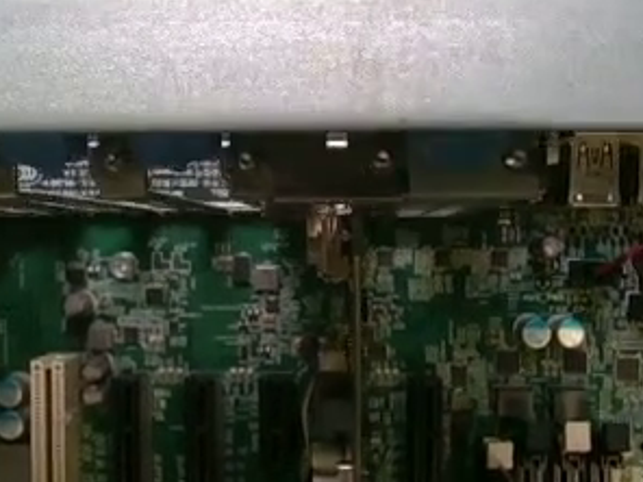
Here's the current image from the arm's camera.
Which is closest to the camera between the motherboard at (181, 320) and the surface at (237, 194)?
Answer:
the surface at (237, 194)
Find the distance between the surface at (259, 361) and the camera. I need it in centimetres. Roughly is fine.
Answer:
24 centimetres
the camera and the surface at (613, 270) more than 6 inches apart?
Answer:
yes
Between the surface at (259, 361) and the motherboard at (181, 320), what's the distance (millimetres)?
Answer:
25 millimetres
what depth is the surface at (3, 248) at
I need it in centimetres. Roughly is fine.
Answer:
24 centimetres
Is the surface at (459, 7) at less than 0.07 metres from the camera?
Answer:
no
